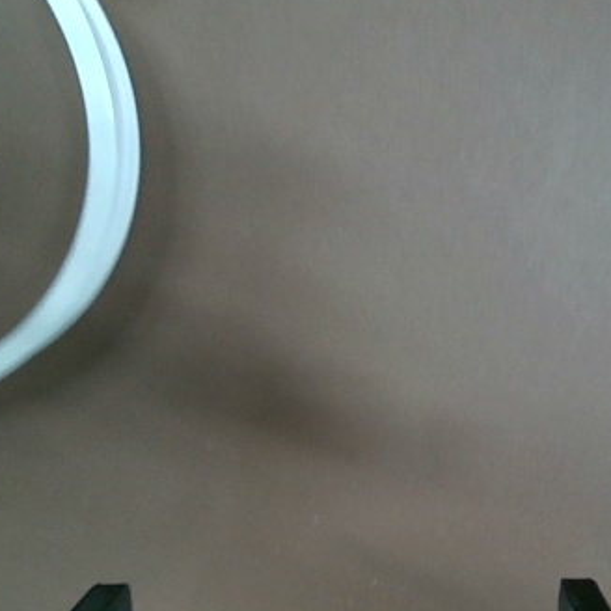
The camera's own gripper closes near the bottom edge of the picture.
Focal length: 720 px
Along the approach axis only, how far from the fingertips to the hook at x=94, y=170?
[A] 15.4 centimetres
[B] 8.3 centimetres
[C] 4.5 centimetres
C
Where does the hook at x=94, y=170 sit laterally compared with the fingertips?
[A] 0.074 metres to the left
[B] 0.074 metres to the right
A
